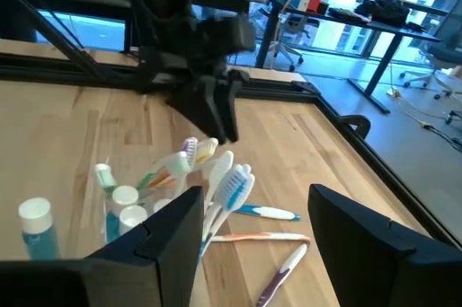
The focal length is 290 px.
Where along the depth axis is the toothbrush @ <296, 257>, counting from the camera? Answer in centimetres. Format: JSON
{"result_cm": 35.4}
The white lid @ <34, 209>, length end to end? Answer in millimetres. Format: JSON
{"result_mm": 29}
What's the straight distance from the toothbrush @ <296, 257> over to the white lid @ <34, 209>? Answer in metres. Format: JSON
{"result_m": 0.280}
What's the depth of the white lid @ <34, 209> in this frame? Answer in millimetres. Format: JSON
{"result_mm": 232}
